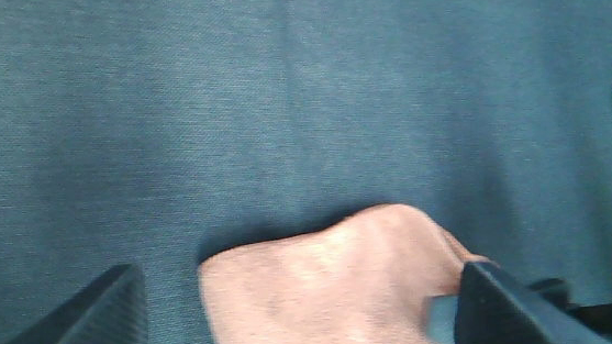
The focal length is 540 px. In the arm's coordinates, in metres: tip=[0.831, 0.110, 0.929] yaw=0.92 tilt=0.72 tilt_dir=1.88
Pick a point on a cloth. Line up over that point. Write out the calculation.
Cloth: pixel (316, 314)
Where the gripper would land: (131, 284)
Gap right in the image ≈ 0.108 m
Gap up in the image ≈ -0.017 m
Image right, in the arm's axes = (cos(yaw), sin(yaw)) = (cos(0.92), sin(0.92)) = (0.606, 0.796)
Image up, in the arm's axes = (-sin(yaw), cos(yaw)) = (-0.796, 0.606)
Move = gap right × image right + gap up × image up = 0.108 × (0.606, 0.796) + (-0.017) × (-0.796, 0.606) = (0.079, 0.076) m
Goal = tip + move = (0.831, 0.110) + (0.079, 0.076) = (0.910, 0.186) m
Distance to move = √(0.079² + 0.076²) = 0.110 m
Lined up to begin with (within 0.02 m)? 0.110 ≥ 0.02, so no
